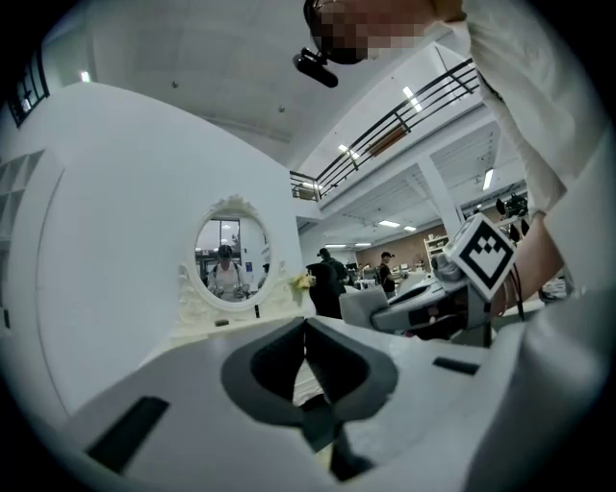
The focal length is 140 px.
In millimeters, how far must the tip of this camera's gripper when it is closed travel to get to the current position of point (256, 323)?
713

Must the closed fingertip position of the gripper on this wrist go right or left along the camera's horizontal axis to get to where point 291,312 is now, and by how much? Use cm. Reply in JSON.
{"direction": "left", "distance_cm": 10.3}

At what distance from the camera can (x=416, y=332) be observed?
153 millimetres

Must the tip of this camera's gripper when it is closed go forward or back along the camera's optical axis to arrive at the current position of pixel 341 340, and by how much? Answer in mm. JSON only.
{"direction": "back", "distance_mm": 38}

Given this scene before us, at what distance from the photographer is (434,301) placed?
126 mm

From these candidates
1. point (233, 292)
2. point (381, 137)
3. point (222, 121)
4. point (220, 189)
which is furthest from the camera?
point (222, 121)

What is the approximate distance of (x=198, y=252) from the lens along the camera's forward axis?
27.96 inches

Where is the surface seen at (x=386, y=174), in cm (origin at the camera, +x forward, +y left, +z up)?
(216.8, -137.2, 125.3)

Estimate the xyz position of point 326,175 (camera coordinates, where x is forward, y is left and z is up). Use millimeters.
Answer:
(3699, -542, 1955)

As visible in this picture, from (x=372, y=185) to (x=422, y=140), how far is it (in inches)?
44.27

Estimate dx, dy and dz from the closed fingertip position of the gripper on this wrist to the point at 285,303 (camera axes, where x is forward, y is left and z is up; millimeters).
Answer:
(776, 145, -309)

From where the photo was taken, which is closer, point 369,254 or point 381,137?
point 381,137

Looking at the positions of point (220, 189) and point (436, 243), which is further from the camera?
point (436, 243)

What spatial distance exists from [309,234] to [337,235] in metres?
1.018

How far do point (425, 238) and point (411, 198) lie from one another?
2.911 m

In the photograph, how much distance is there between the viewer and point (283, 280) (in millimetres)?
930

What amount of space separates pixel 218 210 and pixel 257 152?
72.4 cm

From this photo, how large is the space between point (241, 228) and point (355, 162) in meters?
3.027

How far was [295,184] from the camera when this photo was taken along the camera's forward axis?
11.491 feet

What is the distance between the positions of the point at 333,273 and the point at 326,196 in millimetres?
2750

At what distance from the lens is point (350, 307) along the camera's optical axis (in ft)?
0.639

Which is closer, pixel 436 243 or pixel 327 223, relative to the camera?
pixel 327 223

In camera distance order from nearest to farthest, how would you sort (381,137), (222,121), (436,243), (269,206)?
(269,206) < (381,137) < (222,121) < (436,243)

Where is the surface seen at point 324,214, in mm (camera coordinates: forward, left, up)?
(3549, -448, 802)

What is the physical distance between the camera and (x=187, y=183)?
0.726m

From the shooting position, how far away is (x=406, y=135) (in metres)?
1.688

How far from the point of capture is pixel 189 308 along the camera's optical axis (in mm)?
583
